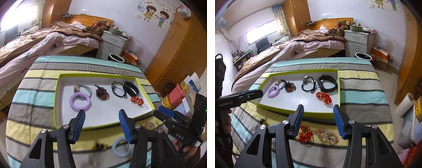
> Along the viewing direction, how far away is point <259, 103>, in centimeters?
18.9
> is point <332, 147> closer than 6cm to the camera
No
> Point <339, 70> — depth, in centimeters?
29.5
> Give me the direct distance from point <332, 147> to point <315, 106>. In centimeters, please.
10.8
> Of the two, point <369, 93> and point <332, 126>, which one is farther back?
point <369, 93>
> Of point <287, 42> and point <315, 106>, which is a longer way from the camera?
point <287, 42>
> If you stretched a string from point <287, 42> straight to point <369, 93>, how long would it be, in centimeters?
199.8
